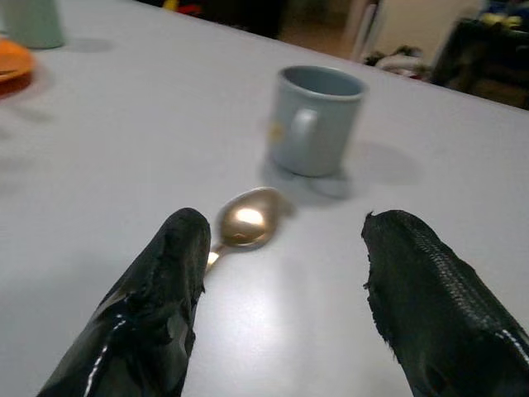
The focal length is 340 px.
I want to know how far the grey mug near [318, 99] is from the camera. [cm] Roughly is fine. 26 centimeters
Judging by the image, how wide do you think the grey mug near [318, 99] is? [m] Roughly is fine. 0.07 meters
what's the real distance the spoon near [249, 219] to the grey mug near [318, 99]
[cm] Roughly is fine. 11 centimeters
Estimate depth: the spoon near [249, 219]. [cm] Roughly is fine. 24 centimeters
